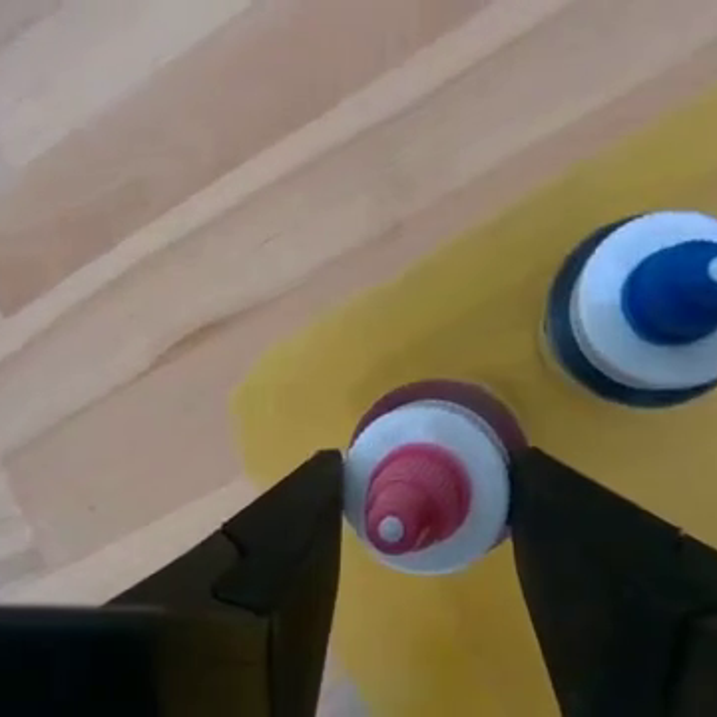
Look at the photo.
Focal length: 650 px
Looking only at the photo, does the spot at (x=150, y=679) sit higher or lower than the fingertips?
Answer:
The spot at (x=150, y=679) is lower in the photo.
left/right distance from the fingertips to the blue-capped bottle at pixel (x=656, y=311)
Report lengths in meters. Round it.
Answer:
Estimate: 0.04 m to the right.
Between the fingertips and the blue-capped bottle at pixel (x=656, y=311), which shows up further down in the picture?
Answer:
In the picture, the fingertips appear further down.
